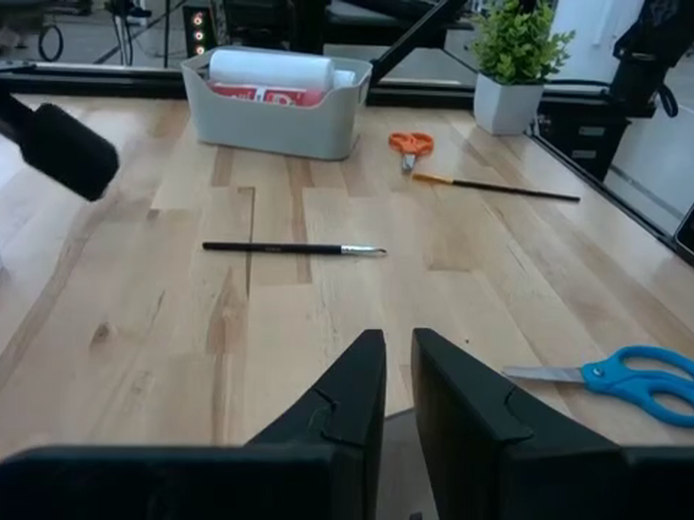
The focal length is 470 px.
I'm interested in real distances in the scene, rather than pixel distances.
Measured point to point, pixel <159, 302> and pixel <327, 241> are 0.129 metres apart.
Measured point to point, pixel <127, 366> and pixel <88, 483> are 0.237 metres apart.
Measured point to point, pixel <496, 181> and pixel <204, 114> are 0.298 metres apart.
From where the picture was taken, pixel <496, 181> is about 0.471 metres away.
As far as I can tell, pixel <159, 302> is 0.293 metres from the camera.
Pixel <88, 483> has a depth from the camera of 0.035 metres.
